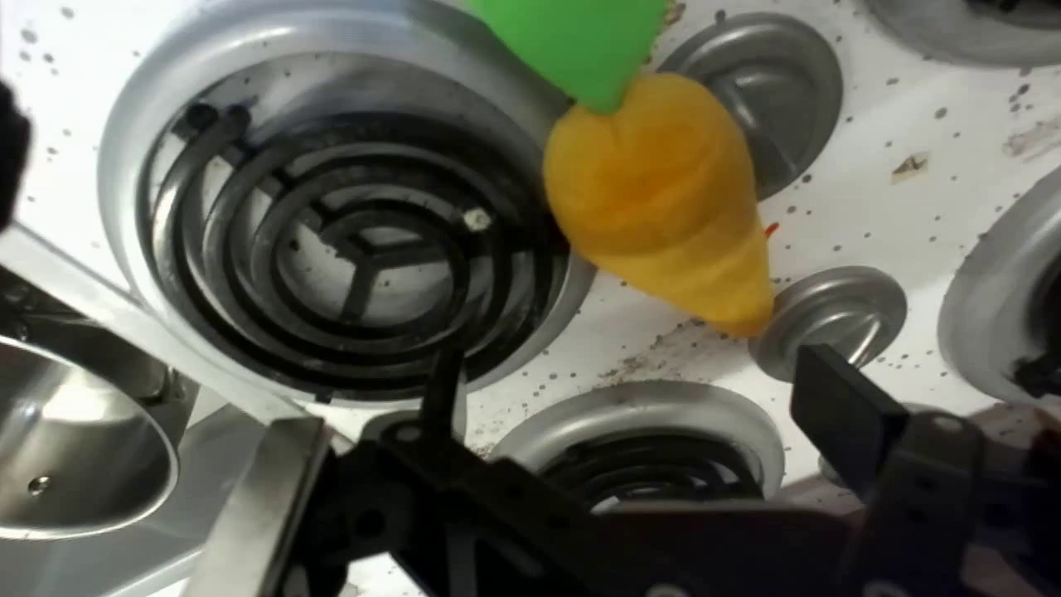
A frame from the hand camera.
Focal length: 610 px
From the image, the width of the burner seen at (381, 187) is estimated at 4.5 inches.
